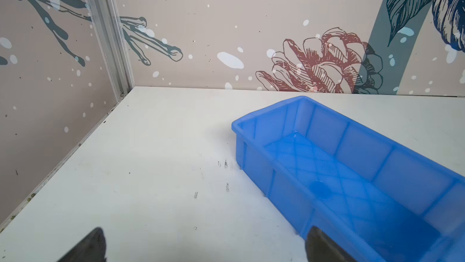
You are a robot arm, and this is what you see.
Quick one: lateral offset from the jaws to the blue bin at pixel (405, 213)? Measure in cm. 20.8 cm to the right.
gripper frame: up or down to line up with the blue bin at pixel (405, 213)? Down.
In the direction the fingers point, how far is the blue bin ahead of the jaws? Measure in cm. 8.1 cm.
